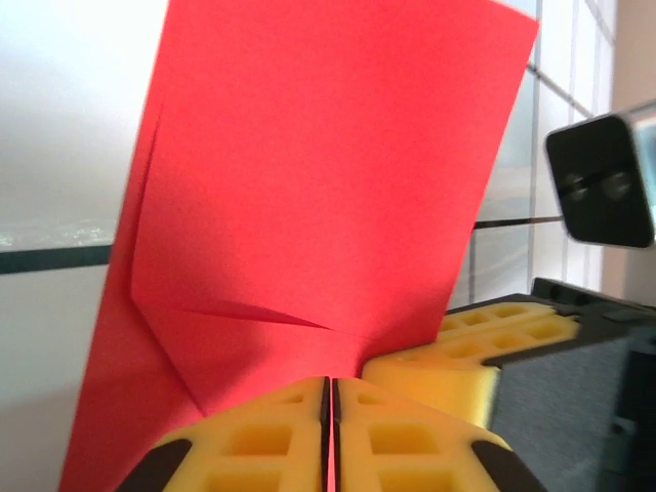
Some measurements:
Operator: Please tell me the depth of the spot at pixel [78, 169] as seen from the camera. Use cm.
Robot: 7.7 centimeters
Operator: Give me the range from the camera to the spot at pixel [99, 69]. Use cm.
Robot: 7.8 centimeters
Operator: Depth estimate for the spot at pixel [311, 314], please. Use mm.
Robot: 111 millimeters
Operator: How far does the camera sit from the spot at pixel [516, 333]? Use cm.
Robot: 11.8 centimeters
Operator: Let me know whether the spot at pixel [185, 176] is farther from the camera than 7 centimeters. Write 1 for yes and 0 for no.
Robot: 1
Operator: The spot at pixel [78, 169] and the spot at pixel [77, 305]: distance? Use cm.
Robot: 2.6 centimeters
